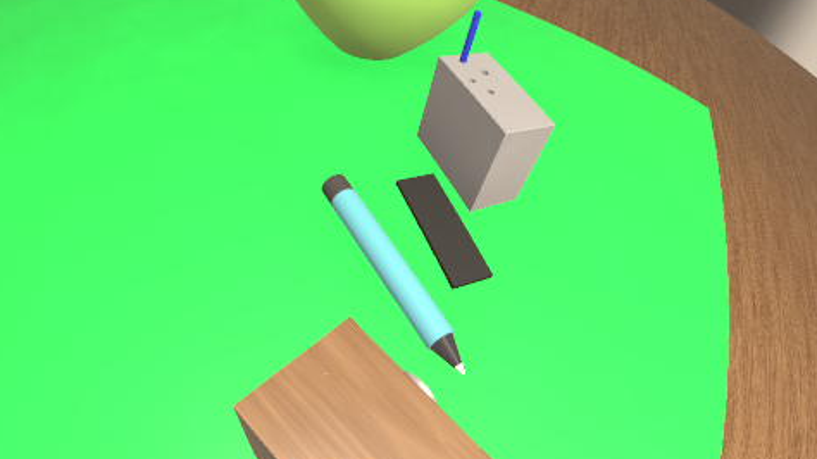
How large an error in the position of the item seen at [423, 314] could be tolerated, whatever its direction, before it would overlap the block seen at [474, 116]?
2.7 inches
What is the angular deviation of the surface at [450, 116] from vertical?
0 deg
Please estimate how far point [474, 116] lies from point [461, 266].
3.7 inches
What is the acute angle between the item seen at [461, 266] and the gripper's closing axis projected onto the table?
69 deg
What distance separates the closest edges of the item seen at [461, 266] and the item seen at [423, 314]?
0.8 inches
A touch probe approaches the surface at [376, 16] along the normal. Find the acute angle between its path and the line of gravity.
67 deg
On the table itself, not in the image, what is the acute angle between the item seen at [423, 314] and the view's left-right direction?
57 deg
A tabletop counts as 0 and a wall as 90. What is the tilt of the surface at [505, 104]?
0 deg
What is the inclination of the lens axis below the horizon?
51 deg
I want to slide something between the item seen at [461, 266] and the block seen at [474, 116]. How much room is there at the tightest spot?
0.4 inches
